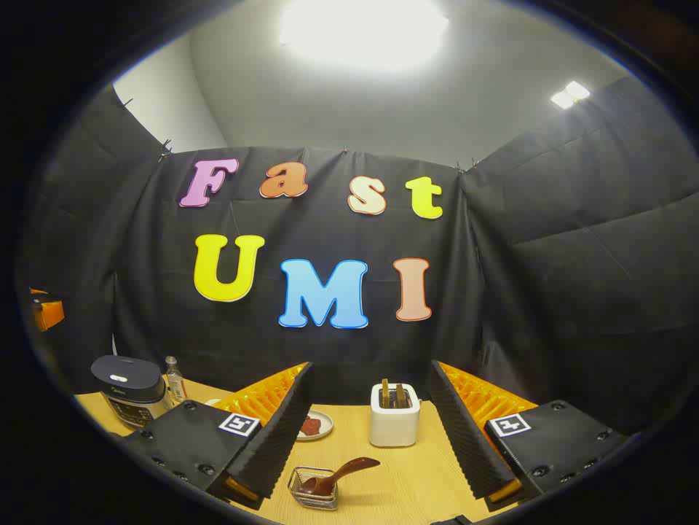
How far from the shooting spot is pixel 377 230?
1.080 meters

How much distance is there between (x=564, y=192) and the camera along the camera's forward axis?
0.514 m

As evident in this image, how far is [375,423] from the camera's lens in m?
0.432

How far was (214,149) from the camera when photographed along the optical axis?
3.596 feet

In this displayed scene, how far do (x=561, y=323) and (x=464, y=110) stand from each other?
8.421 ft

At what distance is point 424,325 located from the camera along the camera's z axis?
38.65 inches

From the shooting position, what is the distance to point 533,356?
569 millimetres

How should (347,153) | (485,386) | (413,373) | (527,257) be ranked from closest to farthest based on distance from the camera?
(485,386) → (527,257) → (413,373) → (347,153)

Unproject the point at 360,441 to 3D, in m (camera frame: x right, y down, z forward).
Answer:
(0.010, 0.557, 0.461)

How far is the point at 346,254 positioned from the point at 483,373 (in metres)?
0.869

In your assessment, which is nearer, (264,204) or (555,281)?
(555,281)

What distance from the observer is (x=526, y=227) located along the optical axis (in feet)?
2.336

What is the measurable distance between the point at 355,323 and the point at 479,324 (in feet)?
1.862

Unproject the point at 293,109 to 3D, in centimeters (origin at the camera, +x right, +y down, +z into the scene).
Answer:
(-73.0, -207.1, 216.2)

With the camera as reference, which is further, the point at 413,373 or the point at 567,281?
the point at 413,373

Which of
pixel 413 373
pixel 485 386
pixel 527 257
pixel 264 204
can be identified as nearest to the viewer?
pixel 485 386

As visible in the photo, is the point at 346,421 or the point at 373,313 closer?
the point at 346,421

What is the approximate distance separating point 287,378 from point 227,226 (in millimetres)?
1042

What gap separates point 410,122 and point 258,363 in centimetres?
292.6

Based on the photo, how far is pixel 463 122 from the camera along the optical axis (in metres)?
2.000

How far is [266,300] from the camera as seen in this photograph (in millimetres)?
918

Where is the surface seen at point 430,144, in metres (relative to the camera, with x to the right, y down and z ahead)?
(1.001, -1.748, 2.528)

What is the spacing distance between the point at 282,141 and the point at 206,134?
1.149m
